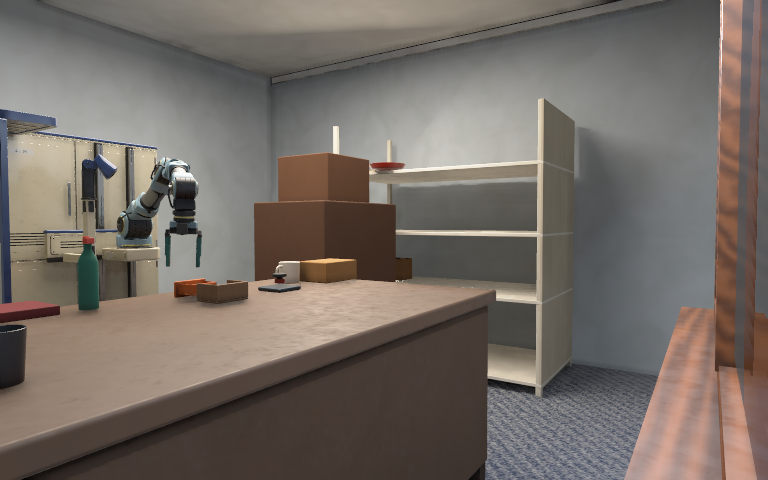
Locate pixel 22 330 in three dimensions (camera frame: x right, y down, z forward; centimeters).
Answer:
(-58.5, 14.7, 81.1)

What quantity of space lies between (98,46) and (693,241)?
4.691 metres

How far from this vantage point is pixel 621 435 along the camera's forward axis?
256.5 centimetres

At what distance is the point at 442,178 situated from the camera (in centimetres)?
407.4

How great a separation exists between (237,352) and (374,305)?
63.0 centimetres

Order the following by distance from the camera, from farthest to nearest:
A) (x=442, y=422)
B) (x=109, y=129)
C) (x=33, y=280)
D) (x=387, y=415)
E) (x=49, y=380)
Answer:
1. (x=109, y=129)
2. (x=33, y=280)
3. (x=442, y=422)
4. (x=387, y=415)
5. (x=49, y=380)

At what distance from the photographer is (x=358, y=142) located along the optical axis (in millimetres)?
4922

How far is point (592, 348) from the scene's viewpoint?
12.447ft

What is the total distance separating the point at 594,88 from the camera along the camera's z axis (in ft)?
12.243

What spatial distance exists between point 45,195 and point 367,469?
1.699 m

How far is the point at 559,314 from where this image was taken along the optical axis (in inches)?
136.27

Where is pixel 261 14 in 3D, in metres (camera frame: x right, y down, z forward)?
(-0.947, -1.742, 3.867)

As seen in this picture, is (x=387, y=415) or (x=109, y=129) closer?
(x=387, y=415)

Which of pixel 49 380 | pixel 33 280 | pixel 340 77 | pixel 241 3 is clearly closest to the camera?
pixel 49 380

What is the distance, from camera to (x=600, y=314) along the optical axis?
375.6 centimetres

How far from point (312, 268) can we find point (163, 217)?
2865 mm

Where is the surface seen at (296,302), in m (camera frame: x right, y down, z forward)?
(-0.287, 0.205, 1.642)

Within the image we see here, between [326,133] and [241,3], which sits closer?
[241,3]

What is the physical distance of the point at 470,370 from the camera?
5.882 feet

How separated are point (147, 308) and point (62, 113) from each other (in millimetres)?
3050

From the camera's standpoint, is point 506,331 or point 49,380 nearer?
point 49,380

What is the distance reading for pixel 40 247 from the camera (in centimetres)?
200.2

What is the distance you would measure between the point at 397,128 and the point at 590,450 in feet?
10.441
